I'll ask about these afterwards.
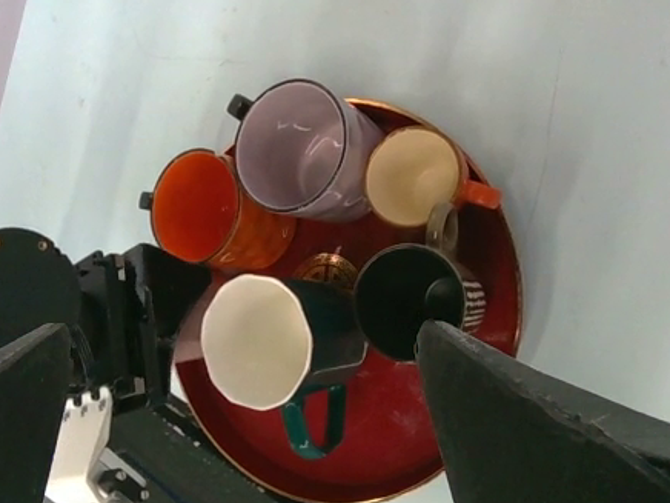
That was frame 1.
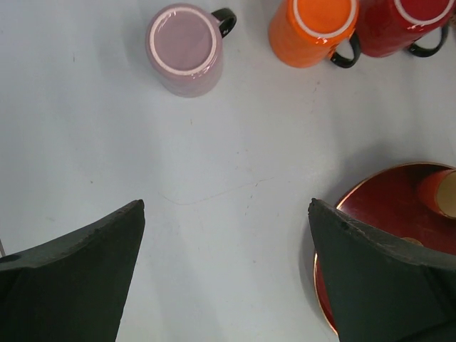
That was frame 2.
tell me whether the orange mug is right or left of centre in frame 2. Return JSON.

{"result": "right"}

